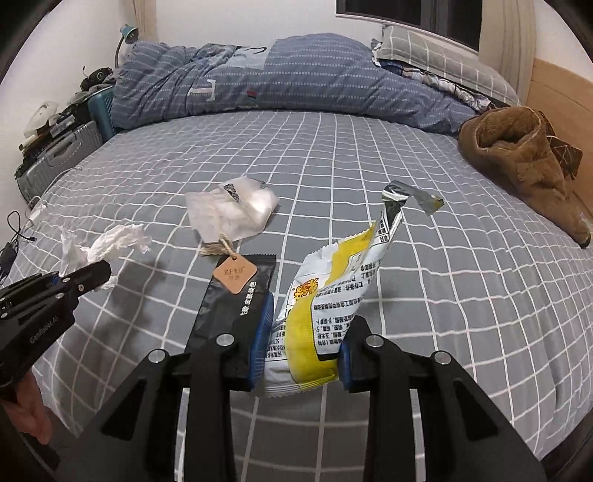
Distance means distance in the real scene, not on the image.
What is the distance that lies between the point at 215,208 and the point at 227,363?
204 millimetres

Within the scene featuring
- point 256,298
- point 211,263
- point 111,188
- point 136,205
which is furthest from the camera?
point 111,188

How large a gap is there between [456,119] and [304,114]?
550mm

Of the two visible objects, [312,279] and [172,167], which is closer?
[312,279]

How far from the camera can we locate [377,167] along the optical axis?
0.407 meters

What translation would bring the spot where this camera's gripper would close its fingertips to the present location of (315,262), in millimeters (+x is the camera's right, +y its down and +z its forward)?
(7, -25, 1)

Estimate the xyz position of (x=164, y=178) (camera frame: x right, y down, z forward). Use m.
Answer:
(-0.268, -0.123, 0.374)

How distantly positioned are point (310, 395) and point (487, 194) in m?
0.484

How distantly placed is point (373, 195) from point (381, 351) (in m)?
0.289

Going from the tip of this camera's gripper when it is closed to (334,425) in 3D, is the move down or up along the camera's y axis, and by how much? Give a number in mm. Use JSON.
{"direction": "down", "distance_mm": 94}

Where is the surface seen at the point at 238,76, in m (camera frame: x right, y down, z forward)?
(-0.218, -0.570, 0.613)

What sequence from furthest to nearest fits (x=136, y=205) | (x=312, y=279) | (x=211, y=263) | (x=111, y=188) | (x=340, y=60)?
(x=340, y=60), (x=111, y=188), (x=136, y=205), (x=211, y=263), (x=312, y=279)

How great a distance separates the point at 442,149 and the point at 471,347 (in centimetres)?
56.2

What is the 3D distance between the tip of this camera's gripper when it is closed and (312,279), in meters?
0.020

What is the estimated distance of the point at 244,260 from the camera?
22.4 cm

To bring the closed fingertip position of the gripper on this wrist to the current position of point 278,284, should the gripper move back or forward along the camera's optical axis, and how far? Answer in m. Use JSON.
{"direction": "forward", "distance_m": 0.087}

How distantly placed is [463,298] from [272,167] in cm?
35.6

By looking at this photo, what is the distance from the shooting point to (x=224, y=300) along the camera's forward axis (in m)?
0.201

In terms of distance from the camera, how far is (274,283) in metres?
0.217

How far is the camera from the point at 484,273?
0.220 m

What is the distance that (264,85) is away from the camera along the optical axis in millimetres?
623

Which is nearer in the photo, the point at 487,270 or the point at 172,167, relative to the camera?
the point at 487,270

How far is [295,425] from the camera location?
0.123 meters

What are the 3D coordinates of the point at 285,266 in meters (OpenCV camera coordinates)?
(-0.017, 0.025, 0.230)

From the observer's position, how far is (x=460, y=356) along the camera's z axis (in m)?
0.155

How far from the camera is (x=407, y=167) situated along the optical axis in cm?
41.4

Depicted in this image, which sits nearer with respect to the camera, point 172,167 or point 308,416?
point 308,416
